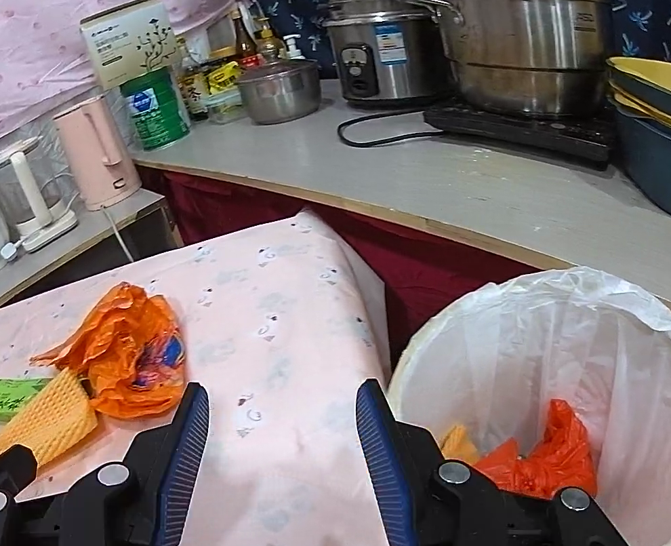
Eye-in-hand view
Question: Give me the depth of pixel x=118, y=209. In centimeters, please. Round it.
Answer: 80 centimeters

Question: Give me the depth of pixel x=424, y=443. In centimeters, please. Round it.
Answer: 9 centimeters

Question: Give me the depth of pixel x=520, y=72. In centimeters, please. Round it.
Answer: 46 centimeters

